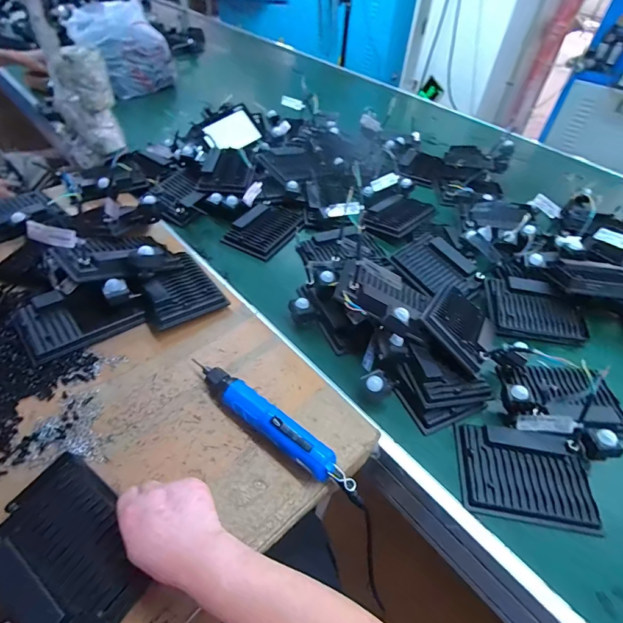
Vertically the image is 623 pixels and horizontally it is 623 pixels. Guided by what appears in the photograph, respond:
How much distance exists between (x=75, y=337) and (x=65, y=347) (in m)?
0.020

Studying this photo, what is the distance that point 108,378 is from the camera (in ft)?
1.914

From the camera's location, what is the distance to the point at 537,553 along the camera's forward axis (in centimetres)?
51.3

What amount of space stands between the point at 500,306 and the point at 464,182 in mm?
514

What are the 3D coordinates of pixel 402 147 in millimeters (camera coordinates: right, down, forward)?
(286, -519, 1194)

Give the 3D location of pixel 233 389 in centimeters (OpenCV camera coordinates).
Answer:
(-11.0, 11.1, 53.4)

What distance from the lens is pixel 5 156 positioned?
1333 mm

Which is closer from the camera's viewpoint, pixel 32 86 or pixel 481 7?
pixel 32 86

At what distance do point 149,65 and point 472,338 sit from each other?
60.34 inches

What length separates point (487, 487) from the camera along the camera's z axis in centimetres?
51.9

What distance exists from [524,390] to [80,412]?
660 mm

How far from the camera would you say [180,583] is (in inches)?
13.16

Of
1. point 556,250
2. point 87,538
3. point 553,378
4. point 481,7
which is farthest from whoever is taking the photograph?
point 481,7

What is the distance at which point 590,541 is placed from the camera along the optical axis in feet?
1.638

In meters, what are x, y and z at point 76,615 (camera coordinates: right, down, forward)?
(-0.227, 0.295, 0.366)

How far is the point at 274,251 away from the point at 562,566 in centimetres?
71.9

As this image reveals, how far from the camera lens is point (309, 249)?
0.848 meters

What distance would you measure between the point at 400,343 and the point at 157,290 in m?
0.412

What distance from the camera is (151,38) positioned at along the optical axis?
1.439 metres

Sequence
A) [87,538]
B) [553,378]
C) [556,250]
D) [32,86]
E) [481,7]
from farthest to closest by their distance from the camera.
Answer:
[481,7]
[32,86]
[556,250]
[553,378]
[87,538]

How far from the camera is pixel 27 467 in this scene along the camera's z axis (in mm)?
487

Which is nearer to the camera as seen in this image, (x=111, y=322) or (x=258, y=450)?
(x=258, y=450)

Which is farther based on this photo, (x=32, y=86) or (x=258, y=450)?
(x=32, y=86)
